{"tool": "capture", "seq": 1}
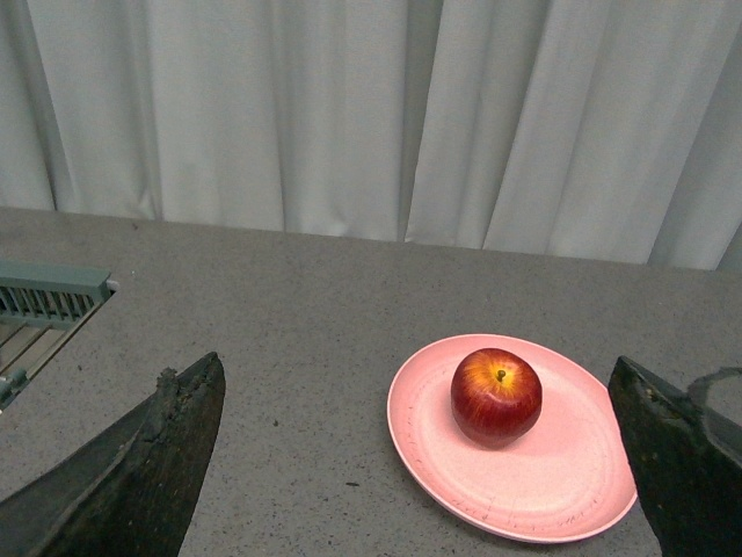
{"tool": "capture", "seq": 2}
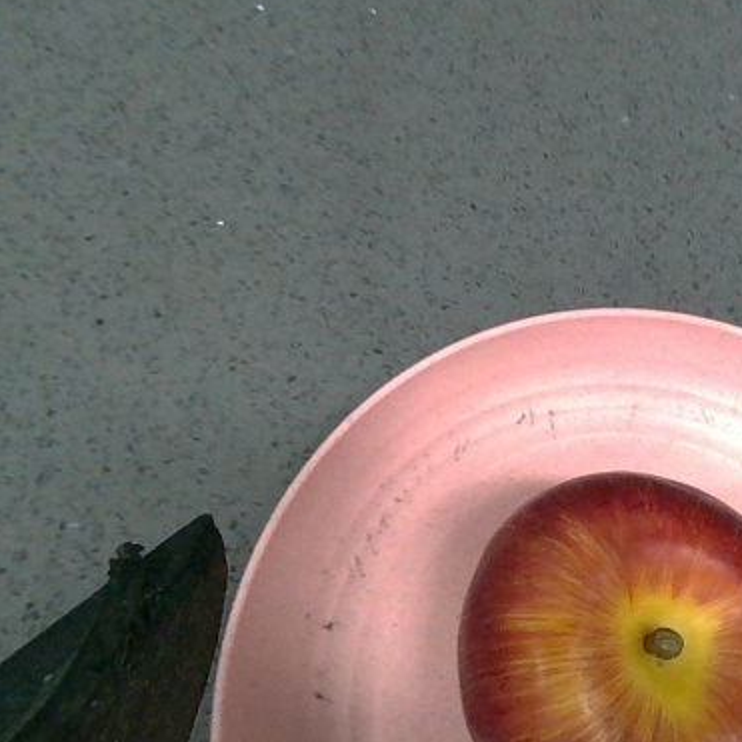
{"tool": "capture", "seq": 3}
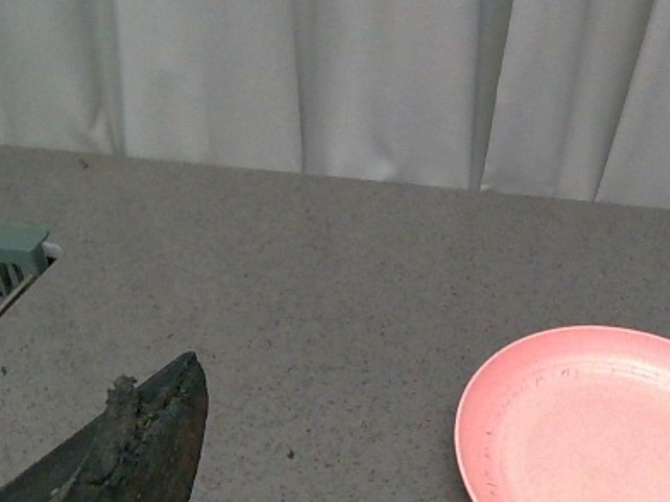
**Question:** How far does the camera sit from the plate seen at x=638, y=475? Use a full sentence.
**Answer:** The scene depth at the plate seen at x=638, y=475 is 43.1 cm.

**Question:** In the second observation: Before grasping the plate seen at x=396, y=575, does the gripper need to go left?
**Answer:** yes

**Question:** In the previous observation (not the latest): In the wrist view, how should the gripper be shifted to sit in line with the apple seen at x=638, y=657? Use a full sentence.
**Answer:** Getting the TCP in line with the apple seen at x=638, y=657 takes 2.1 cm to the right and 5.3 cm down.

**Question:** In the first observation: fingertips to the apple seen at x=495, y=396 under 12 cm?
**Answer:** no

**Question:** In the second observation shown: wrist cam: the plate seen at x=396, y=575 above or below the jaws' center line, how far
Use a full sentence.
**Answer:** According to the wrist camera, the plate seen at x=396, y=575 sits relative to the claw's center line at 8.4 cm down.

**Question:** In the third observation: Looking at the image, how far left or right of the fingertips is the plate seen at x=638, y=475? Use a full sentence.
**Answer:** The lateral shift required before the jaws line up with the plate seen at x=638, y=475 is 12.7 cm to the right.

